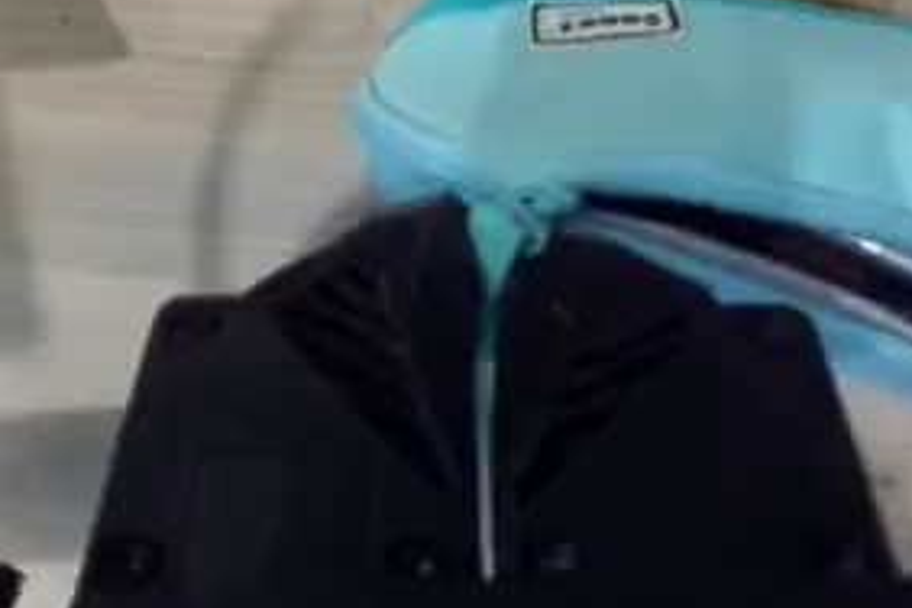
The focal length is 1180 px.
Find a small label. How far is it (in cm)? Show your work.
Pixel: (574, 21)
Edge pixels: (531, 23), (680, 18)
Apparent size = √((680 − 531)² + (23 − 18)²) = 149 px
Actual size ≈ 3.3 cm
Depth = focal length × actual size / apparent size = 1180 × 3.3 / 149 = 26.1 cm
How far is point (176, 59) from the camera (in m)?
0.322
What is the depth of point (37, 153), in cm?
32.7
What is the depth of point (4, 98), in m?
0.326
